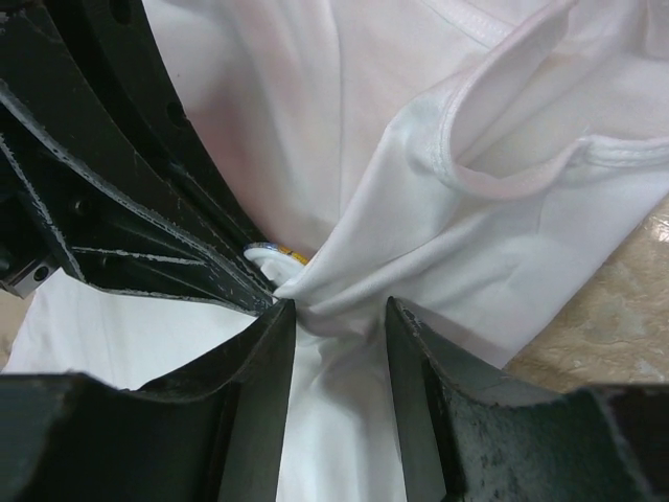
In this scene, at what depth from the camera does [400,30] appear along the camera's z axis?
150mm

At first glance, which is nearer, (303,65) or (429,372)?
(429,372)

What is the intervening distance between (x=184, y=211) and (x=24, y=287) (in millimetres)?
69

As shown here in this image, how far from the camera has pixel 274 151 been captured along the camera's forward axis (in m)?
0.18

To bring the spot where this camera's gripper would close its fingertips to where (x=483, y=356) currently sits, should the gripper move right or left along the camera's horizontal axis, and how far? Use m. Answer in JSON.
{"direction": "right", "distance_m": 0.047}

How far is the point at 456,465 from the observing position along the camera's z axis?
0.203 ft

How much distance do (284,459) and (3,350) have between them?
0.28m

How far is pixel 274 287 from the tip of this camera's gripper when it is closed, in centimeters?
2.5

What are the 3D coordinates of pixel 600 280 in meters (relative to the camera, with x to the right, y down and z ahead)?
(0.077, 0.007, 0.122)

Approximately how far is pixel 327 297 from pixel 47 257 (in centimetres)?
10.5

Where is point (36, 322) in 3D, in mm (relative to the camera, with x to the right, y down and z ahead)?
(-218, 46, 288)

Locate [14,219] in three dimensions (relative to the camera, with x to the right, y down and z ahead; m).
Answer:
(-0.109, -0.013, 0.134)

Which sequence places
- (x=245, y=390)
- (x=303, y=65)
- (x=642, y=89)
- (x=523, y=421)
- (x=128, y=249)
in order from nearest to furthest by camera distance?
(x=523, y=421), (x=245, y=390), (x=642, y=89), (x=128, y=249), (x=303, y=65)

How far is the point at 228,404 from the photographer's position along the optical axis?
64mm

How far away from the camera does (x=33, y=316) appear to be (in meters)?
0.29

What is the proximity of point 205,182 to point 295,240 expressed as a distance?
4.7 cm

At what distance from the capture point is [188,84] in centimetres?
20.8

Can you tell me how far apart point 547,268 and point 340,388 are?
0.277 feet

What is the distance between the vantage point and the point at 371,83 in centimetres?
15.6

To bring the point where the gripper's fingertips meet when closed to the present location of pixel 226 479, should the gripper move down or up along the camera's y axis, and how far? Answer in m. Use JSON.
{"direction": "down", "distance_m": 0.019}

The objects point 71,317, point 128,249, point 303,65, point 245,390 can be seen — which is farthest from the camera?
point 71,317

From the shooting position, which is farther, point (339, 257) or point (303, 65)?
point (303, 65)

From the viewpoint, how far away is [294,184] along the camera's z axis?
175mm

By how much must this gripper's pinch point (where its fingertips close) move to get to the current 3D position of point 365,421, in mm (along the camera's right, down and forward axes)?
(10, 44, 4)

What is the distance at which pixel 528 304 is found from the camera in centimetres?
12.6

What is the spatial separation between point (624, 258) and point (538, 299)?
0.03 meters

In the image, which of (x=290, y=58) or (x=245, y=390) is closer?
(x=245, y=390)
